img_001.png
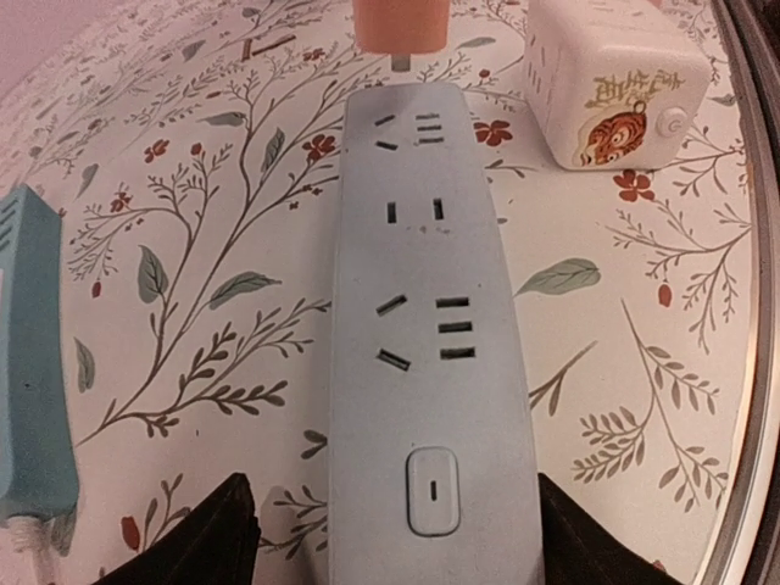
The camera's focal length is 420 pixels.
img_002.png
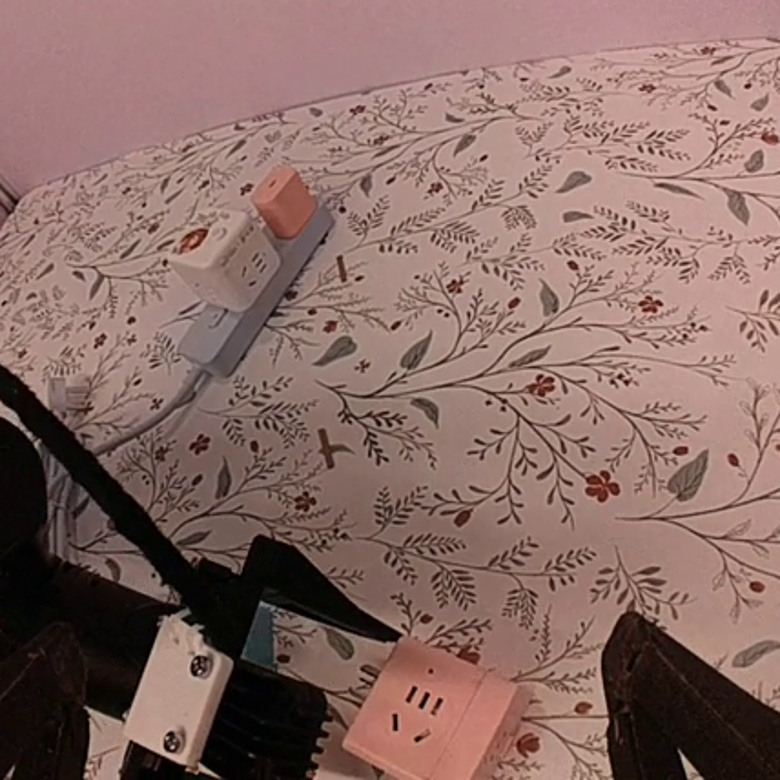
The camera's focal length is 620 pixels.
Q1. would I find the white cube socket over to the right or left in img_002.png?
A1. left

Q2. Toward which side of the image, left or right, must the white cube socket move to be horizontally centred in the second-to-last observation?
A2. left

